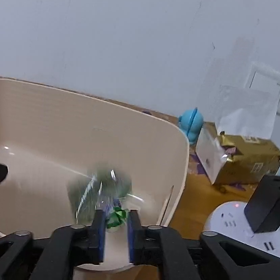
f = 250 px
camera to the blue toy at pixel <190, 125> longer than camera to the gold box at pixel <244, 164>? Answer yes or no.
yes
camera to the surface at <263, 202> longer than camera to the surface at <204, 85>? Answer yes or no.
no
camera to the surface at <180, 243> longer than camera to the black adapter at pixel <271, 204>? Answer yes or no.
no
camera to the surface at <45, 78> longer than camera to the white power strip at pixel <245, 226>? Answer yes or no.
yes
